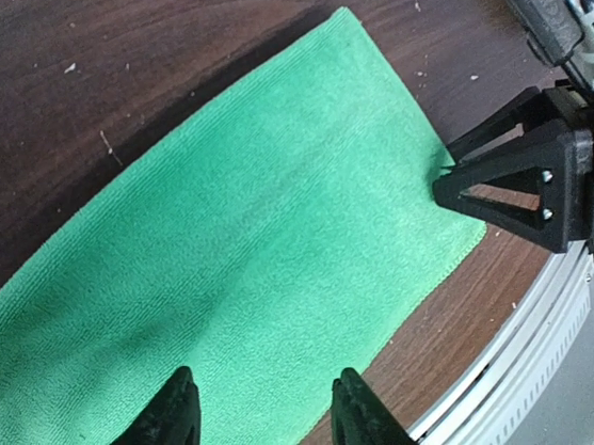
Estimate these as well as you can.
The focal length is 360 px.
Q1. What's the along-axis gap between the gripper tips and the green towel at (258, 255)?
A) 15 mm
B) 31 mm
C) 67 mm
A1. C

